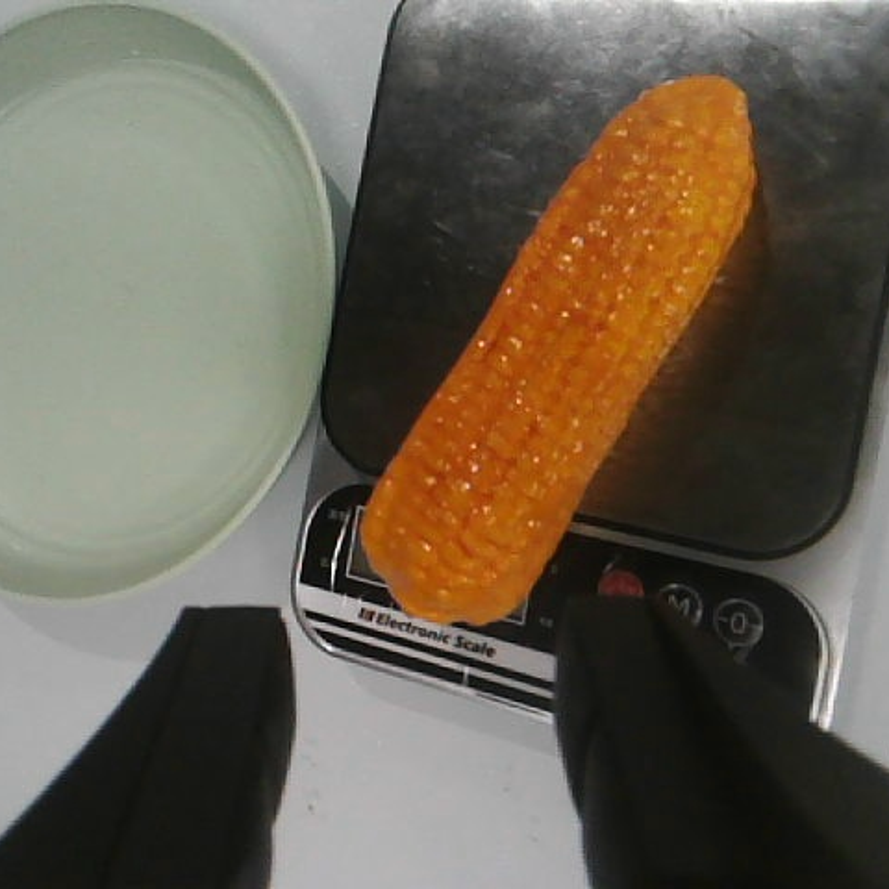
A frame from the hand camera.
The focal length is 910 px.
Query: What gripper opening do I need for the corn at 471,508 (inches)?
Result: Around 1.5 inches
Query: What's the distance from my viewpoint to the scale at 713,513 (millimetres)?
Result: Around 221 millimetres
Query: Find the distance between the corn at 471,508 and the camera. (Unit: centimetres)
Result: Around 20.1 centimetres
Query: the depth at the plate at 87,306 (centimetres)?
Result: Around 32.3 centimetres
